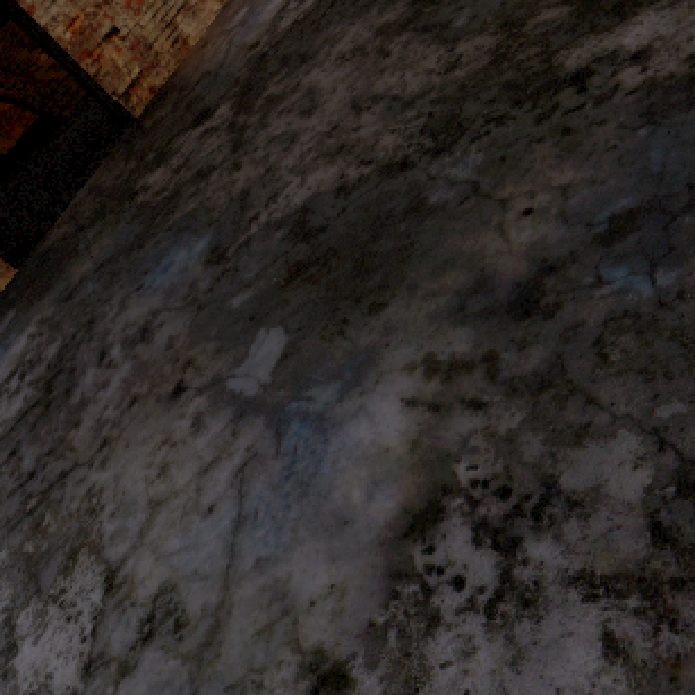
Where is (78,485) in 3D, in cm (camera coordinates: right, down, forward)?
(-146, 74, 377)

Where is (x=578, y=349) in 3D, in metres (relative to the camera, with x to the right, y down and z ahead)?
(0.68, 0.00, 2.31)

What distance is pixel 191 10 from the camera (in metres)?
8.98

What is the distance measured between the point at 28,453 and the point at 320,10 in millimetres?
4474

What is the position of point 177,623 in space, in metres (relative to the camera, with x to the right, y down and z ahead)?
(-0.64, 1.01, 2.65)

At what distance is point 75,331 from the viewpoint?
208 inches

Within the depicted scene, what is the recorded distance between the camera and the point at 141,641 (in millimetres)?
2715

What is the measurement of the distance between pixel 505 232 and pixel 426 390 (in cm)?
72

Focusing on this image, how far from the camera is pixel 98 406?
4.22m

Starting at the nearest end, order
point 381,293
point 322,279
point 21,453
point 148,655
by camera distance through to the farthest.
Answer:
point 148,655 < point 381,293 < point 322,279 < point 21,453

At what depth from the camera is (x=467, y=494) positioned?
2.23m

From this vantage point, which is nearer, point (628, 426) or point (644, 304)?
point (628, 426)

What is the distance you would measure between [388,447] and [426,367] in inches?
12.9

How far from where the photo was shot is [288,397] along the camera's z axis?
3080mm

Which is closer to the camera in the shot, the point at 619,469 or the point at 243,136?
the point at 619,469

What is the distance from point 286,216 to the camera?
4.17 m

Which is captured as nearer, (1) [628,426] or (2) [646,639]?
(2) [646,639]

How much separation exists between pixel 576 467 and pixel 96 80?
7.96 meters

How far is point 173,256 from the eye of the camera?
16.2ft

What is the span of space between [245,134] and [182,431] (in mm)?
2935

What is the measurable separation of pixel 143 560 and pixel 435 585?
1441 millimetres

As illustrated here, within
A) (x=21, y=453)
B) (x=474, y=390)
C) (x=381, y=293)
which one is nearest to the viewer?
(x=474, y=390)

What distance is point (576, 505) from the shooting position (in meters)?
2.01
